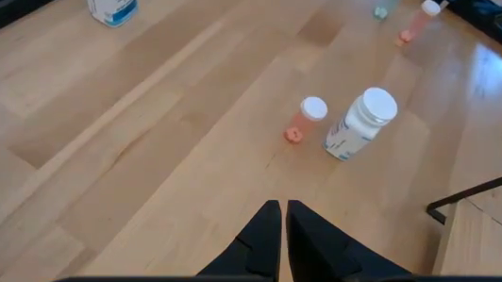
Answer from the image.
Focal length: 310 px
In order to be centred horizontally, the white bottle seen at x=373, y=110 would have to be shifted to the left.
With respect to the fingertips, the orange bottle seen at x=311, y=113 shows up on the right side of the frame.
